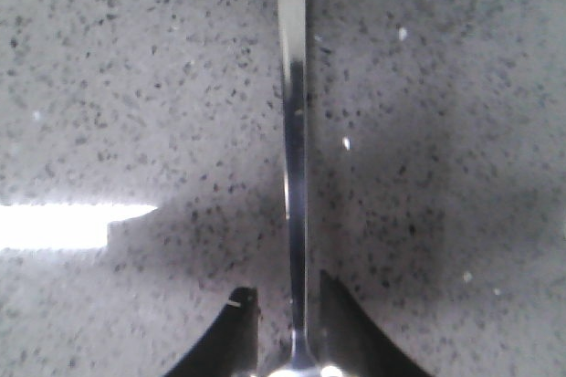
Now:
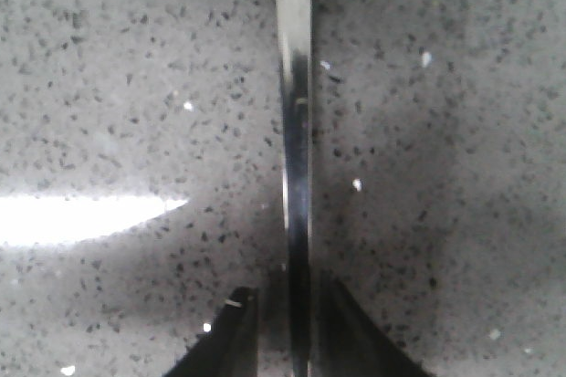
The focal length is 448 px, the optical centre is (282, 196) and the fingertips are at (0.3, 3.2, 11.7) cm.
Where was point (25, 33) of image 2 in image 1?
[68, 11]
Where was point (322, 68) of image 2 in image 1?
[315, 42]
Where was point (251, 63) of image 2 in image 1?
[255, 37]
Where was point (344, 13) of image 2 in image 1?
out of view
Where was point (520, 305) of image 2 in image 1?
[489, 250]
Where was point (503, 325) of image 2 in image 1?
[474, 268]
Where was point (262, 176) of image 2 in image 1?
[265, 134]
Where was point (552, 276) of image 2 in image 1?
[516, 224]
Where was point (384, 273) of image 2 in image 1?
[370, 220]
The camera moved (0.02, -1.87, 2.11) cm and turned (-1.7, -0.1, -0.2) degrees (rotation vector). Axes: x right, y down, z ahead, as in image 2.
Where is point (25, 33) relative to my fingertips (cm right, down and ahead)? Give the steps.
Same point in image 1: (68, 11)
Lens distortion: small
Corrected for the turn = (68, 11) rotated by (1.7, 0.1, 0.2) degrees = (67, -5)
Disparity in x = 67 - 25 = 42 px
Pixels from centre = 67 - 282 = -215 px
Depth = (focal length * move right - pixels from centre * move ahead) / disparity = (448 * 0.02 - (-215) * 2.11) / 42 = (8.96 - (-453.65)) / 42 = 462.61 / 42 = 11.0 cm
Right of the camera = (x - centre x) * depth / focal length = (25 - 282) * 11.0 / 448 = -6.3 cm
Down from the camera = (y - centre y) * depth / focal length = (33 - 196) * 11.0 / 448 = -4.0 cm
Offset = (right, down, depth) - fingertips = (-6.3, -4.0, 11.0) - (0.3, 3.2, 11.7) = (-6.6, -7.2, -0.7) cm
Is that point where the fingertips would close? no
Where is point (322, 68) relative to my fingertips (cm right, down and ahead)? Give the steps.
Same point in image 1: (315, 42)
Lens distortion: small
Corrected for the turn = (315, 42) rotated by (1.7, 0.1, 0.2) degrees = (317, 27)
Disparity in y = 27 - 68 = -41 px
Pixels from centre = 27 - 196 = -169 px
Depth = (focal length * move down - pixels from centre * move ahead) / disparity = (448 * (-1.87) - (-169) * 2.11) / (-41) = (-837.76 - (-356.59)) / (-41) = -481.17 / (-41) = 11.7 cm
Right of the camera = (x - centre x) * depth / focal length = (322 - 282) * 11.7 / 448 = 1.0 cm
Down from the camera = (y - centre y) * depth / focal length = (68 - 196) * 11.7 / 448 = -3.3 cm
Offset = (right, down, depth) - fingertips = (1.0, -3.3, 11.7) - (0.3, 3.2, 11.7) = (0.7, -6.5, 0.0) cm
Is that point where the fingertips would close? no
